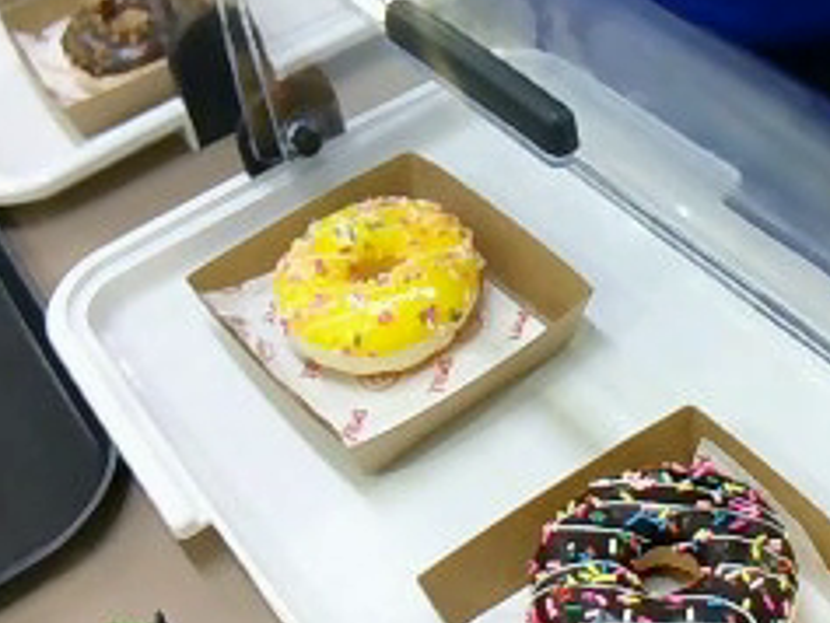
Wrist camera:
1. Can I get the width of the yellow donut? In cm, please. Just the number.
9.1
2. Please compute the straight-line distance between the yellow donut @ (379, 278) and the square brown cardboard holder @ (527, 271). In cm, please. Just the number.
6.6
